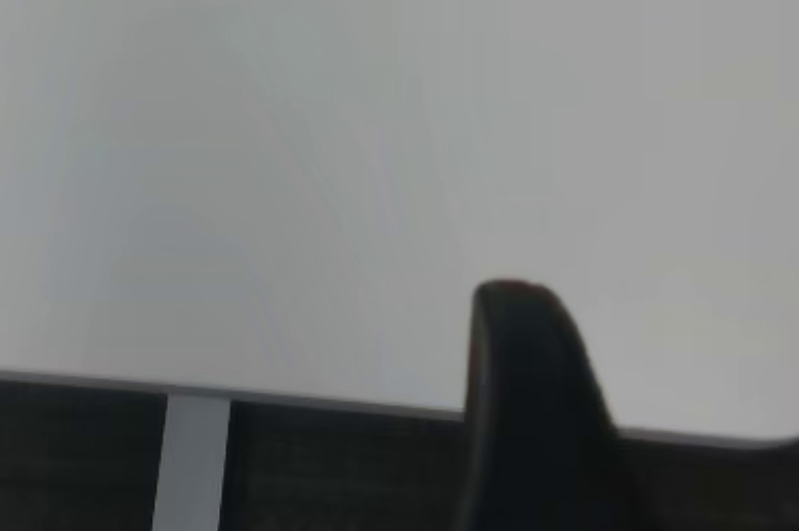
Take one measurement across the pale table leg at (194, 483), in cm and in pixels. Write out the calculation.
True size: about 7.2 cm
Opposite edges: (159, 480), (221, 486)
Size in the image = sqrt((221 - 159)^2 + (486 - 480)^2) = 62 px
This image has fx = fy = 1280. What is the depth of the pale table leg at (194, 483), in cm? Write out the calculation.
Depth = focal length * true size / size in the image = 1280 * 7.2 / 62 = 148.6 cm
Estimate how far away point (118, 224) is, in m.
0.516
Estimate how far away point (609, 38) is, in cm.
54.3
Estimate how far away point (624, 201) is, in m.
0.511
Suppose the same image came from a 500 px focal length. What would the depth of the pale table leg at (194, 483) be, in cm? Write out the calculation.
Depth = focal length * true size / size in the image = 500 * 7.2 / 62 = 58.1 cm
